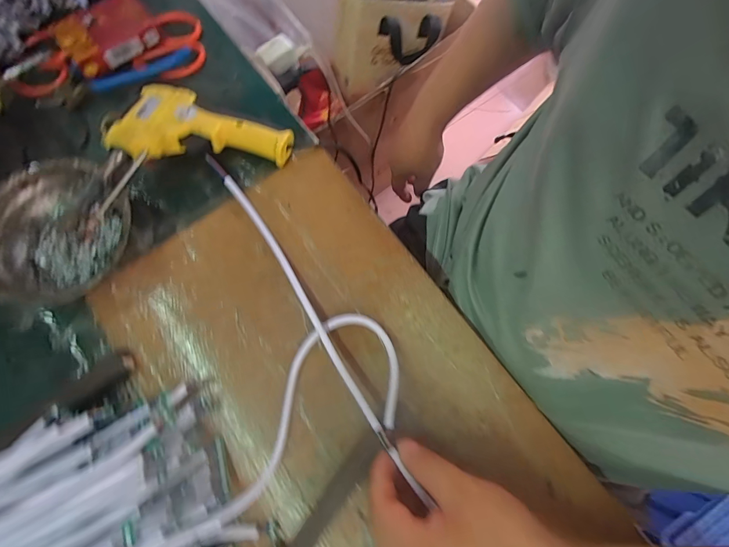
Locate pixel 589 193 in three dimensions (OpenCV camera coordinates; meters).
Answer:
(0.141, -0.050, 0.227)

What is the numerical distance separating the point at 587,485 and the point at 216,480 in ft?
0.950

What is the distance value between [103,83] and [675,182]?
485mm

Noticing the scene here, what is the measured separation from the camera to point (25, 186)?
0.319m

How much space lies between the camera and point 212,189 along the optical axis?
350mm

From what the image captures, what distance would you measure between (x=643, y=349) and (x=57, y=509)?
0.404 metres

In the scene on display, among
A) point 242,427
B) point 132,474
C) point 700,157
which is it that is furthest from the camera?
point 242,427

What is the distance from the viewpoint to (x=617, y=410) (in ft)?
0.795

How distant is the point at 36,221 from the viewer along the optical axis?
33.0 cm

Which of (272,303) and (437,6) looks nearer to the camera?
(272,303)

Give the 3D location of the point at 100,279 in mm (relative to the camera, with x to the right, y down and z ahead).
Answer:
(-237, 5, 326)

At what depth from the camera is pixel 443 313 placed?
324 millimetres

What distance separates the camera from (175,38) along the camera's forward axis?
0.383 m

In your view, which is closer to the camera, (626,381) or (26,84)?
(626,381)

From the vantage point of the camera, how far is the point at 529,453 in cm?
29.7

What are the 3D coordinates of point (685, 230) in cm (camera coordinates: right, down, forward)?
(17.0, -2.3, 19.2)

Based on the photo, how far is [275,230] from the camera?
342mm

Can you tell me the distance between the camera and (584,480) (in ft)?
0.942

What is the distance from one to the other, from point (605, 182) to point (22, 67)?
1.735ft

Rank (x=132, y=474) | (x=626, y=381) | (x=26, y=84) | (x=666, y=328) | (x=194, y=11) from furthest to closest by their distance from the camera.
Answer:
(x=194, y=11) → (x=26, y=84) → (x=132, y=474) → (x=626, y=381) → (x=666, y=328)

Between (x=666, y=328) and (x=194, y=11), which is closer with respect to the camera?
(x=666, y=328)

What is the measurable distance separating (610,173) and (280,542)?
341 millimetres

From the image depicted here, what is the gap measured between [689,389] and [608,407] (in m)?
0.053
